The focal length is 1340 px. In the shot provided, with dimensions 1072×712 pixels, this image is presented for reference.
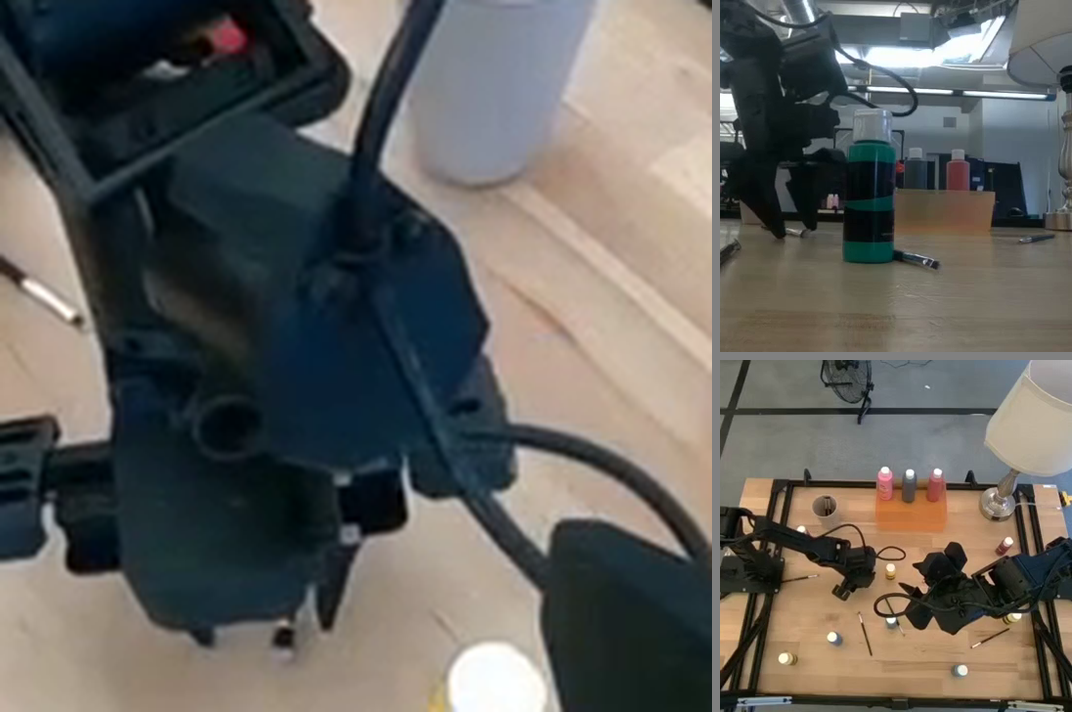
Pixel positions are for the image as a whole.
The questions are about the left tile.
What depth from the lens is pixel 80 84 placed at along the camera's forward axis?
1.104 feet

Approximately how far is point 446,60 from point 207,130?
9.22 inches

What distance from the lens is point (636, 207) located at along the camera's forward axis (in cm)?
61.9

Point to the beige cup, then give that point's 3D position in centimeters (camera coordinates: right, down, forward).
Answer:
[499,18], at (5.2, -12.8, 52.3)

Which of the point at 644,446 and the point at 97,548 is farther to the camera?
the point at 644,446

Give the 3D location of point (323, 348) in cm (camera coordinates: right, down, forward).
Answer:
(-0.9, -0.2, 32.2)

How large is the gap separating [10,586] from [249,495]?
15.9 cm

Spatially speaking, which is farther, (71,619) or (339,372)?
(71,619)

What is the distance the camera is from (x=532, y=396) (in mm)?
559

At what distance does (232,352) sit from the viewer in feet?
1.088

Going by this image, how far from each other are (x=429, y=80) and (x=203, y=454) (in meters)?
0.243

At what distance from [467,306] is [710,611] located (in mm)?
248

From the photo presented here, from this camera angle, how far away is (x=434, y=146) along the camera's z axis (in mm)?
603

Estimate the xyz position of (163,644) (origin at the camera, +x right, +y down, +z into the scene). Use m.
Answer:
(-0.073, 0.106, 0.489)

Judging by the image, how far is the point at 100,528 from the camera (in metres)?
0.430

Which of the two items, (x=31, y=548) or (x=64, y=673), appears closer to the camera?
(x=31, y=548)

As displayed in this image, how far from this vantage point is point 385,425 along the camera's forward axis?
339mm

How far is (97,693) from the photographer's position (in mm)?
477
